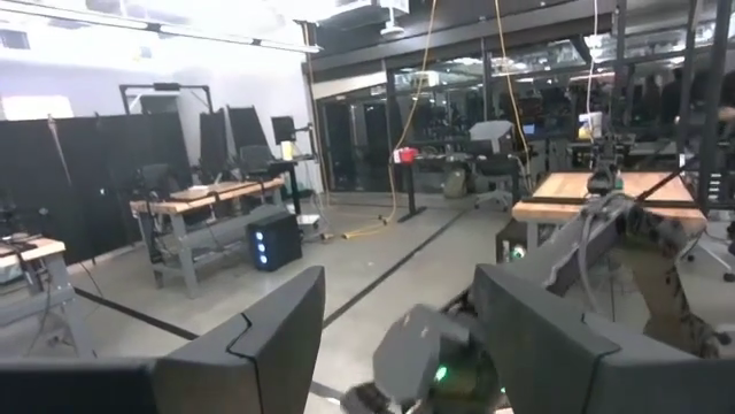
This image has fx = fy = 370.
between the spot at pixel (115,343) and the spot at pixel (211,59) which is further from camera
spot at pixel (211,59)
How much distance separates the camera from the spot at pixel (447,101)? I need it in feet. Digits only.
16.4
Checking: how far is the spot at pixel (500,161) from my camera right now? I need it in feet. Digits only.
14.1
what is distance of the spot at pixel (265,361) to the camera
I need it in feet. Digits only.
0.2
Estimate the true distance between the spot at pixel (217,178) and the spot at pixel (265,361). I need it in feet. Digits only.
13.2
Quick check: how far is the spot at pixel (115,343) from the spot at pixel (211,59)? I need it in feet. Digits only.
11.4
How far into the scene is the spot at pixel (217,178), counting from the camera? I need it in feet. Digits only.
12.4
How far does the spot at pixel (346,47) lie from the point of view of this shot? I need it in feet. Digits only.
17.6
